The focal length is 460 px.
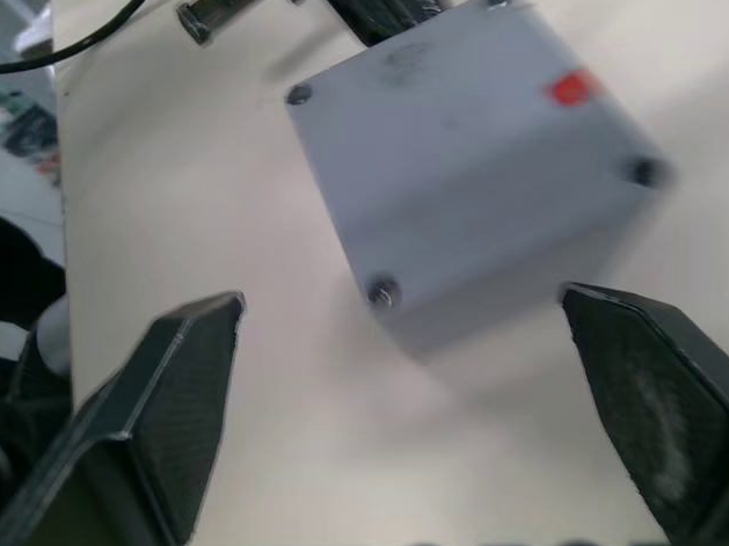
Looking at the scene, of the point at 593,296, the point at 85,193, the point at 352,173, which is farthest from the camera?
the point at 85,193

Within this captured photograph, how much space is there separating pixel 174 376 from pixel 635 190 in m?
0.103

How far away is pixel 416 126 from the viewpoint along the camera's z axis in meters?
0.124

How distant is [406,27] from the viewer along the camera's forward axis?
16.3cm

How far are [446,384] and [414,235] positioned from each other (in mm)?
61

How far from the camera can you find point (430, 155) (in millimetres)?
119

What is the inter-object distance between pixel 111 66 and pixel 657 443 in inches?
13.65

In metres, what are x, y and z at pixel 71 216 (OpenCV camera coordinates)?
(-0.165, -0.032, 0.254)

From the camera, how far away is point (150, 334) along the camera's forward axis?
0.071 meters

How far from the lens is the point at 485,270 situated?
106 millimetres

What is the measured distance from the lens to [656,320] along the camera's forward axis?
0.071 meters

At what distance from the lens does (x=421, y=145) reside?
0.121 metres

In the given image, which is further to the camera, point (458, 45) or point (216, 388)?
point (458, 45)

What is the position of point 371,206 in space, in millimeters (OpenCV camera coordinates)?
(2, -17, 119)

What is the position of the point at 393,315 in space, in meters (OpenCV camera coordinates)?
(0.007, 0.010, 0.112)

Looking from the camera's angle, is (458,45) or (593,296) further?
(458,45)

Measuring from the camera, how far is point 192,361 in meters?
0.072

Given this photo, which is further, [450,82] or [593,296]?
[450,82]

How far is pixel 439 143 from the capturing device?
0.120 metres

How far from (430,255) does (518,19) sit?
7.7 centimetres

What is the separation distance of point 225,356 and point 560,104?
0.101m

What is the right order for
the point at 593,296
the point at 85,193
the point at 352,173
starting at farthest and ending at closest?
the point at 85,193 > the point at 352,173 > the point at 593,296

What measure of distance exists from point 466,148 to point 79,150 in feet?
0.846
